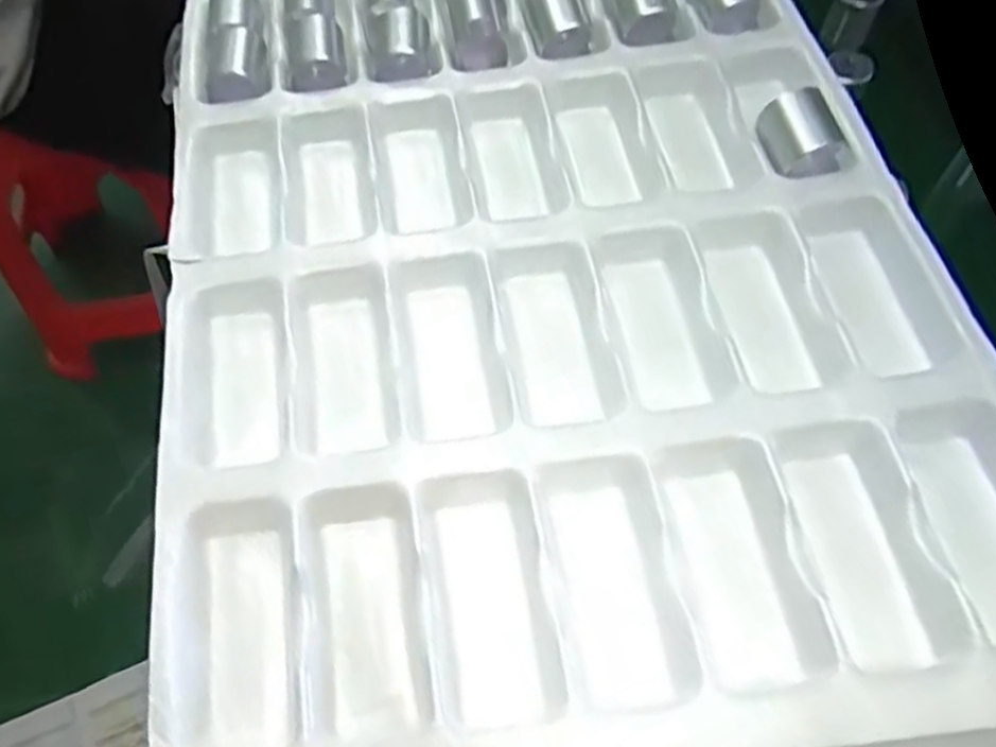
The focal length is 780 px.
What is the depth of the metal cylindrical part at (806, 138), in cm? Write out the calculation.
Endpoints: (781, 93), (821, 176)
Real size ≈ 4.2 cm
Size in pixels = √((821 - 781)² + (176 - 93)²) = 92 px
Distance from the camera = focal length × real size / size in pixels = 780 × 4.2 / 92 = 35.6 cm
